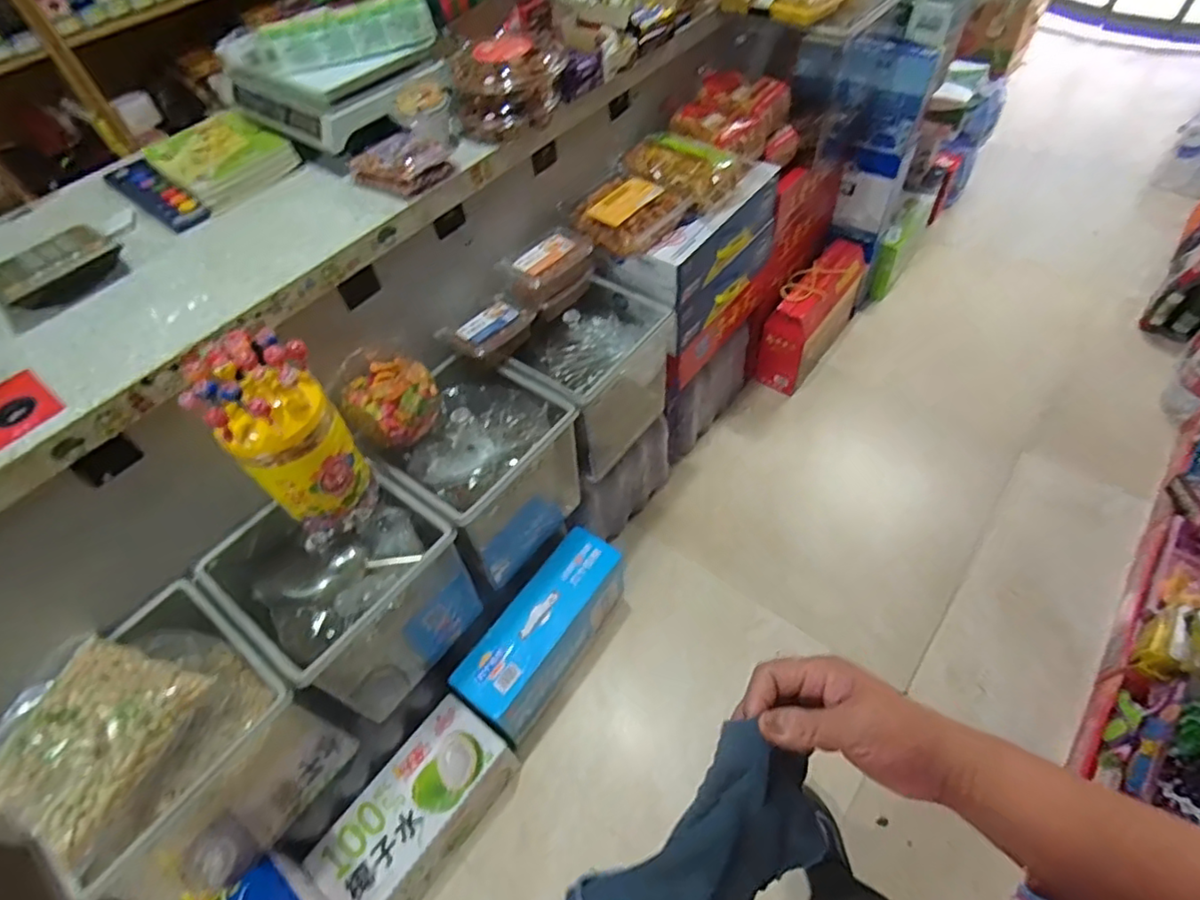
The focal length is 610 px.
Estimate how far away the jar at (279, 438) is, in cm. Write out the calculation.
Edges: (212, 340), (367, 519)
Physical size ≈ 33.1 cm
Size in pixels = √((367 - 212)² + (519 - 340)²) = 237 px
Depth = focal length × physical size / size in pixels = 610 × 33.1 / 237 = 85.2 cm
